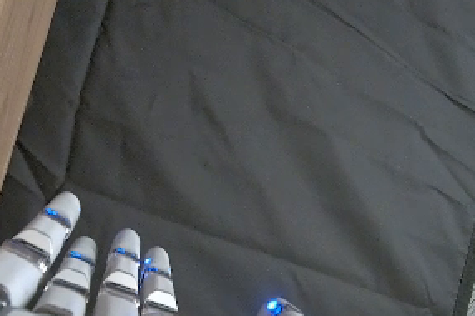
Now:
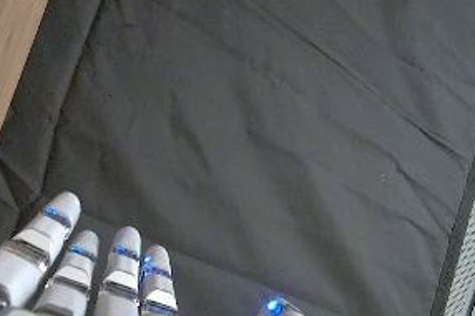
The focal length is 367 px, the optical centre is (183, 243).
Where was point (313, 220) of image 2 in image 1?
[338, 193]
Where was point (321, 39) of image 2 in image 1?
[339, 5]
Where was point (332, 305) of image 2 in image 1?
[361, 278]
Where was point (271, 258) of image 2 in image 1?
[297, 234]
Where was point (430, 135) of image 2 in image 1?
[456, 99]
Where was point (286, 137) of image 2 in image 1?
[308, 109]
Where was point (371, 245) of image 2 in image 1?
[398, 216]
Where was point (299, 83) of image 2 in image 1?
[319, 53]
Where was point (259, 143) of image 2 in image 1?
[281, 117]
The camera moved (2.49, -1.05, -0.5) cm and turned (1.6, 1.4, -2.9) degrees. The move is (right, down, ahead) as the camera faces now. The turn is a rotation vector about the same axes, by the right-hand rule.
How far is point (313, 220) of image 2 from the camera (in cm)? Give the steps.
Match in image 1: (338, 193)
Lens distortion: small
Without the rotation = (338, 193) rotated by (-1.6, -1.4, 2.9) degrees = (329, 211)
Shift in x = 329 - 313 = 16 px
Pixels from centre = 329 - 183 = 146 px
Depth = (focal length * move right - pixels from centre * move ahead) / shift = (367 * 2.49 - 146 * (-0.5)) / 16 = (913.83 - (-73)) / 16 = 986.83 / 16 = 61.7 cm
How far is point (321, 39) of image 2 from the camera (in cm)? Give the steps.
Match in image 1: (339, 5)
Lens distortion: small, but non-square pixels can throw off triangulation
Estimated depth ≈ 61.0 cm
